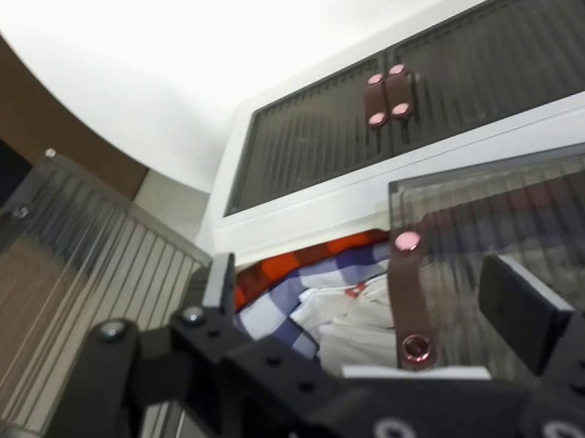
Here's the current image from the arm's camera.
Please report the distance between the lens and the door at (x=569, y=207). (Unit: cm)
34.3 cm.
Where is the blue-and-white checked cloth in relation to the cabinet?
The blue-and-white checked cloth is inside the cabinet.
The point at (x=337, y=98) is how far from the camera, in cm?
54.7 cm.
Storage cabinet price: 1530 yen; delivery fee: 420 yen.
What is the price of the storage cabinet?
1530 yen
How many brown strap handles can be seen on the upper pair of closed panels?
Two
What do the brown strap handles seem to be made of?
Leather or imitation leather
